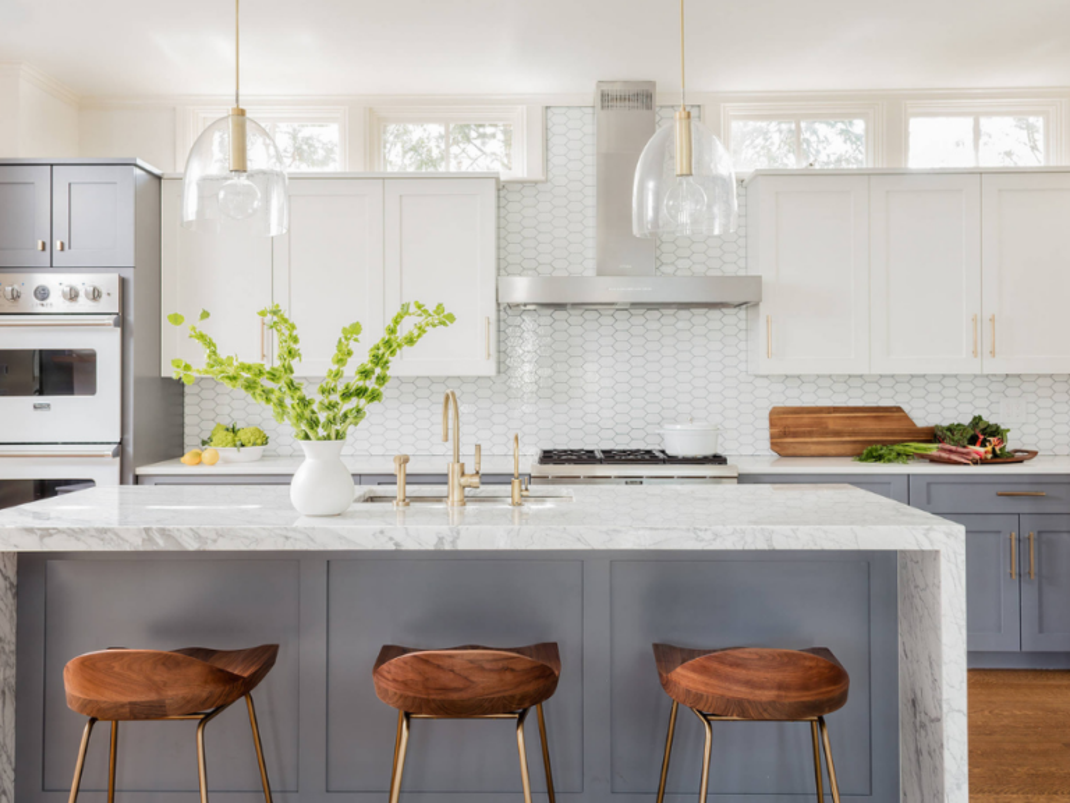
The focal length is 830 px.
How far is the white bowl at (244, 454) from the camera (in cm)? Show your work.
Edge pixels: (215, 450), (265, 448)
Physical span: about 23.7 cm
Span in the image = sqrt((265 - 215)^2 + (450 - 448)^2) = 50 px
Depth = focal length * physical span / span in the image = 830 * 23.7 / 50 = 393.4 cm
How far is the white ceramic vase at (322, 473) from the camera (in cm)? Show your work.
Edge pixels: (322, 440), (322, 516)
Physical span: about 18.3 cm
Span in the image = 516 - 440 = 76 px
Depth = focal length * physical span / span in the image = 830 * 18.3 / 76 = 199.9 cm
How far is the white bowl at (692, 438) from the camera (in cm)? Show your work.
Edge pixels: (661, 436), (718, 435)
Physical span: about 26.5 cm
Span in the image = sqrt((718 - 661)^2 + (436 - 435)^2) = 57 px
Depth = focal length * physical span / span in the image = 830 * 26.5 / 57 = 385.9 cm
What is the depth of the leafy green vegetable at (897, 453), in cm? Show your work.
Edge pixels: (859, 455), (936, 450)
Physical span: about 36.4 cm
Span in the image = sqrt((936 - 859)^2 + (455 - 450)^2) = 77 px
Depth = focal length * physical span / span in the image = 830 * 36.4 / 77 = 392.4 cm
